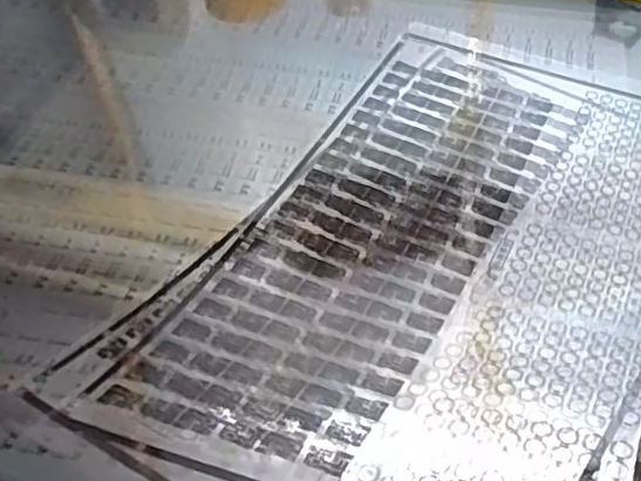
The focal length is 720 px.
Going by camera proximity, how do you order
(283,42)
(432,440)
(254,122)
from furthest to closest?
(283,42) → (254,122) → (432,440)

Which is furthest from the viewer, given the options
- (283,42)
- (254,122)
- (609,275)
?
(283,42)

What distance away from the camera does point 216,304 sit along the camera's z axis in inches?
17.48

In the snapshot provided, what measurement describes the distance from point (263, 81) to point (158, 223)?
0.159 m

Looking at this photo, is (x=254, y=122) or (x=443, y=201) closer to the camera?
(x=443, y=201)

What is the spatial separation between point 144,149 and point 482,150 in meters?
0.240

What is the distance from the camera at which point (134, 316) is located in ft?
1.461

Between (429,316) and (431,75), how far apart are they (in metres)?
0.239

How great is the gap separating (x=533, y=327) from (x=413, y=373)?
0.245 ft

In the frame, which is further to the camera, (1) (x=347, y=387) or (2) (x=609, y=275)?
(2) (x=609, y=275)

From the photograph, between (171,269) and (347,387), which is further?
(171,269)

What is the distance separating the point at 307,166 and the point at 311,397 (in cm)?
19.2

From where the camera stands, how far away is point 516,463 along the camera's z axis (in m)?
0.315

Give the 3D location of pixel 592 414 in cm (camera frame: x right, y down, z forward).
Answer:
(12.8, 8.3, 33.1)

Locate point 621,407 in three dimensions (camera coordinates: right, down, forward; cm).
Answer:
(14.3, 8.1, 33.2)

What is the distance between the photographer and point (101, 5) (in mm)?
854

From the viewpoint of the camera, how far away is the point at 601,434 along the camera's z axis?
0.320 meters

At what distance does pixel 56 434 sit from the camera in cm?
39.5

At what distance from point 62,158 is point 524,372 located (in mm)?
366

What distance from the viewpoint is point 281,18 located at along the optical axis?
2.166 ft

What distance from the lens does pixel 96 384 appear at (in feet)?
1.328

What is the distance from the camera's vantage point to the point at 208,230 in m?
0.490

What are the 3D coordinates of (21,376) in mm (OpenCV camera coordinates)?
(-152, 69, 433)
